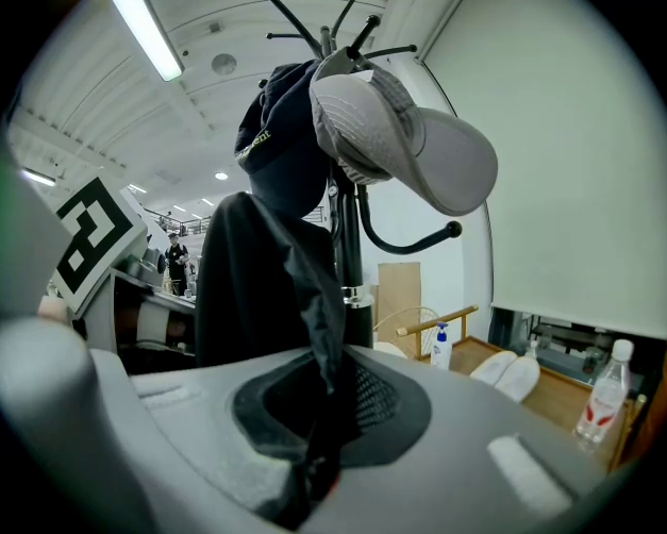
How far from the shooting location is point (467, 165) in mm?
91

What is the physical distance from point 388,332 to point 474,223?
3.478 feet

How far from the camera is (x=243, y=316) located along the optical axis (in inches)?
3.65

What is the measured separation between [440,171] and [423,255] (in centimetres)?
91.4

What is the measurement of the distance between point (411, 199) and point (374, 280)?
93.1 cm

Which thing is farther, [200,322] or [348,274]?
[348,274]

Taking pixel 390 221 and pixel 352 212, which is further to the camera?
pixel 390 221

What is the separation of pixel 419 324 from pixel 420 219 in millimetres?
684

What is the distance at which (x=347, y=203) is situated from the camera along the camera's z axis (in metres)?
0.172

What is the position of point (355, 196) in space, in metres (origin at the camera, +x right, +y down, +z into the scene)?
(0.026, -0.084, 0.180)

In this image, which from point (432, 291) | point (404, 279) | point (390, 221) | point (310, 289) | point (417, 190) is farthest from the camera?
point (390, 221)

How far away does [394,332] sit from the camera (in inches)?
47.67

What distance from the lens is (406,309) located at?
1075 millimetres

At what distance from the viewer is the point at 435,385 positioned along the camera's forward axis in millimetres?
54

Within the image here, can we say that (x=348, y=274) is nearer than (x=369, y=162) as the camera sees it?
No

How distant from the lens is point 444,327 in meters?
0.408

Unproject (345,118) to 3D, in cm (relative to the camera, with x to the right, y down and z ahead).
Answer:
(0.7, -9.5, 8.0)

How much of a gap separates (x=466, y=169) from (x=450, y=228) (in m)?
0.082

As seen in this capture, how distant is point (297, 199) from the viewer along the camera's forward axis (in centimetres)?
17.3

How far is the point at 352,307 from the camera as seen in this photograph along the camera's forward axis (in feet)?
0.577

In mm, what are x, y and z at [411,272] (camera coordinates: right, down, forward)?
(536, 41, 1042)

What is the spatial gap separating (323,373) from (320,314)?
0.117 ft

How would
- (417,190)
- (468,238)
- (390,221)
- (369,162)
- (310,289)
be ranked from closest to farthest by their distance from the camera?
(417,190) < (310,289) < (369,162) < (468,238) < (390,221)
